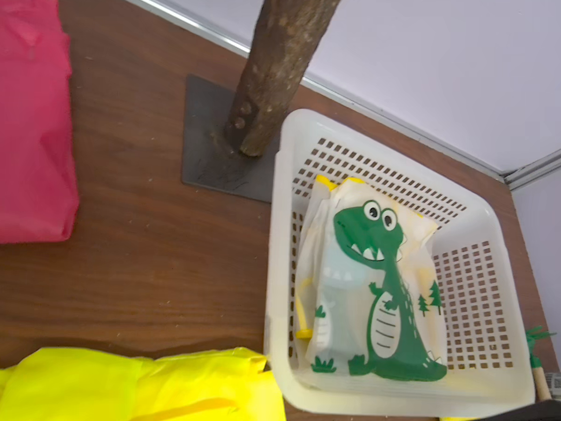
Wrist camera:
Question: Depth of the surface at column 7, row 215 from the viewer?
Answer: About 9.2 inches from the camera.

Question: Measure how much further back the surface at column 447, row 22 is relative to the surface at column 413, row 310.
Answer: Close to 4.3 inches.

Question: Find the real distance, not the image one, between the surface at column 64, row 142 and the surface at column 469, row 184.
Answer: Just about 28.8 inches.

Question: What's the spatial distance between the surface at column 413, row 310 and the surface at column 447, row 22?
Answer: Around 15.1 inches, point to point.

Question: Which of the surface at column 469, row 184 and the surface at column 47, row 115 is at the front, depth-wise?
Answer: It looks like the surface at column 47, row 115 is nearer.

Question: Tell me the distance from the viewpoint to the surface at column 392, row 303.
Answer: About 13.5 inches from the camera.

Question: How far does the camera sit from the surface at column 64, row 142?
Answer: 11.3 inches.

